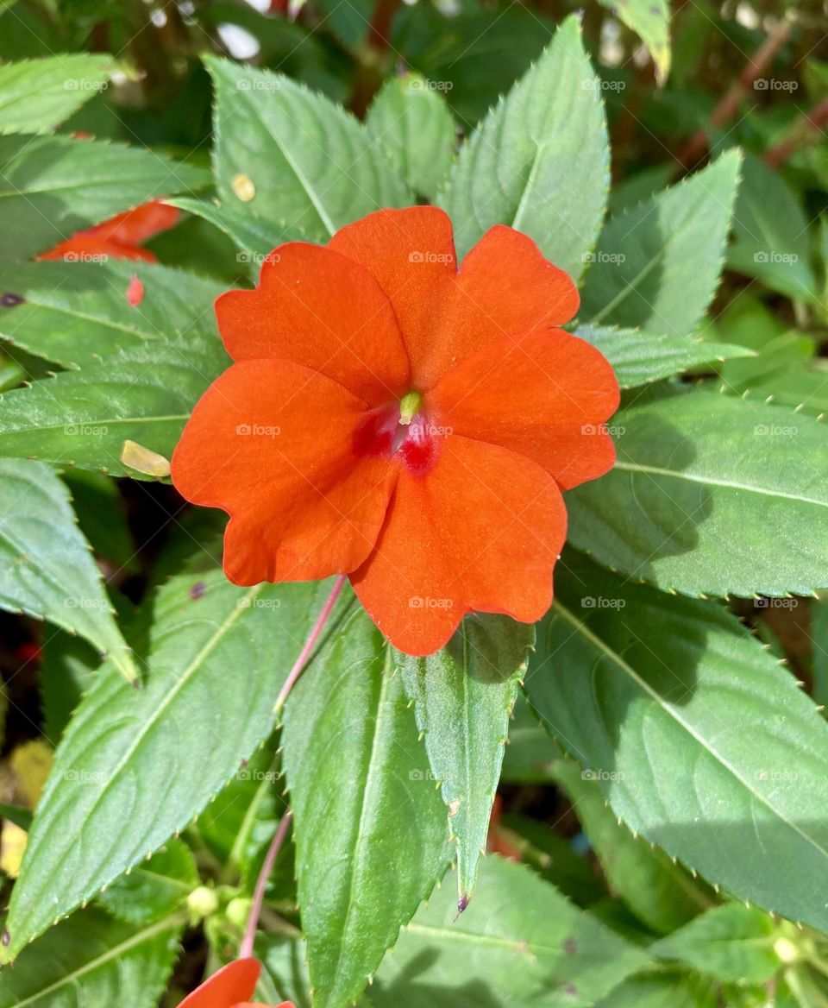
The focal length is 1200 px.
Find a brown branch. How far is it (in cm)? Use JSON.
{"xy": [737, 93], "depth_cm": 29.8}
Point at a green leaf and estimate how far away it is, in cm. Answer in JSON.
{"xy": [467, 723], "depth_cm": 16.1}
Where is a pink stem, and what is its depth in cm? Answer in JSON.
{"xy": [262, 887], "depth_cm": 19.8}
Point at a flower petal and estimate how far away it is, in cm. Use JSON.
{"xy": [451, 293], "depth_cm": 15.6}
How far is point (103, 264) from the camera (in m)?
0.211
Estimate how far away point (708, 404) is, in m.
0.188
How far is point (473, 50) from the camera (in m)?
0.298
